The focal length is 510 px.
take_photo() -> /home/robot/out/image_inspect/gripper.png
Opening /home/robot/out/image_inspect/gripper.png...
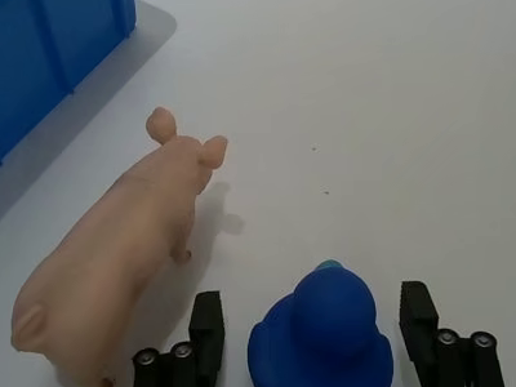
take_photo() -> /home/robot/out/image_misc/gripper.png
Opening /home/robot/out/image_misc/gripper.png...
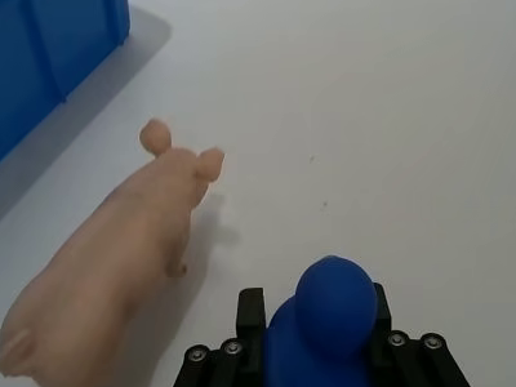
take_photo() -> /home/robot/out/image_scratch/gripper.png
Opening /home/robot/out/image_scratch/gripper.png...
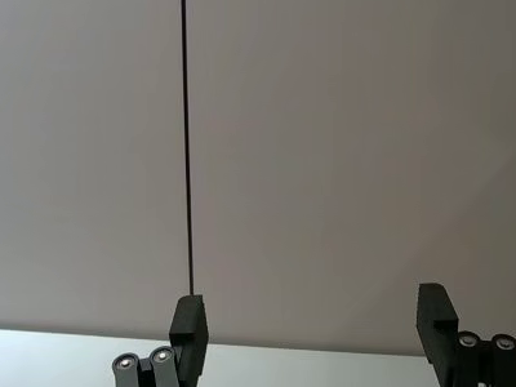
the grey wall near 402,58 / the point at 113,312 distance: 17 inches
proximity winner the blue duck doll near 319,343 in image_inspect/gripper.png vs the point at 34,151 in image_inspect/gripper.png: the blue duck doll near 319,343 in image_inspect/gripper.png
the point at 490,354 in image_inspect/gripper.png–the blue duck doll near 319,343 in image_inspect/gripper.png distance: 2 inches
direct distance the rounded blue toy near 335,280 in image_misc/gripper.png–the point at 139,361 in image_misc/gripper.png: 3 inches
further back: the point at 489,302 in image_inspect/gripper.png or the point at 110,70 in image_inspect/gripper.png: the point at 110,70 in image_inspect/gripper.png
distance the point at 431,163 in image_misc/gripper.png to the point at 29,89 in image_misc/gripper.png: 7 inches
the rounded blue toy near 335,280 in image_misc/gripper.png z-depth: 6 inches
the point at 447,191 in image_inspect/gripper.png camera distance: 9 inches
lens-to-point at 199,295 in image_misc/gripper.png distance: 8 inches
